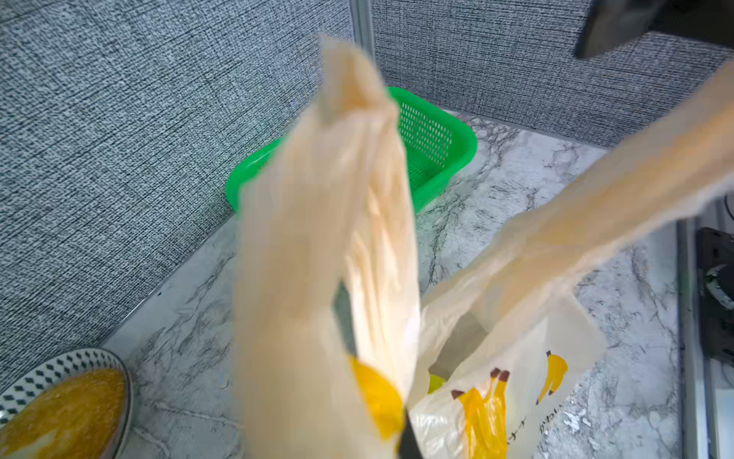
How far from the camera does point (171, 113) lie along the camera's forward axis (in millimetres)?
392

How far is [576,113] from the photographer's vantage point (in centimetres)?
55.9

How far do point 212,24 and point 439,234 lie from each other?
473mm

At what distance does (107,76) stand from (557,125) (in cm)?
80.9

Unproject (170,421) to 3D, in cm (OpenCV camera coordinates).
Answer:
(-25.6, 21.9, 31.9)

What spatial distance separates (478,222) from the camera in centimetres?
44.2

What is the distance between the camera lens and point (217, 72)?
0.424 metres

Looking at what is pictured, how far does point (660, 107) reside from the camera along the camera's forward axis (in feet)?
1.589

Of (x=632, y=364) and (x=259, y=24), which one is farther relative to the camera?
(x=259, y=24)

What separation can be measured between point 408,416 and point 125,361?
483 millimetres

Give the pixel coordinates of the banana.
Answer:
(436, 383)

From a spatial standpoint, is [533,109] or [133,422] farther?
[533,109]

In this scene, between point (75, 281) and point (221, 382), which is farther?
point (75, 281)

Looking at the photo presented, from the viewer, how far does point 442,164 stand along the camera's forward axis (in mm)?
487

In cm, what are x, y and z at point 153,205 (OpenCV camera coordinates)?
(-35.9, -4.3, 41.3)

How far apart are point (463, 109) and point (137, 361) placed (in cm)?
81.4

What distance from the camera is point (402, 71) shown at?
2.279ft

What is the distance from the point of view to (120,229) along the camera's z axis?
38.8 centimetres
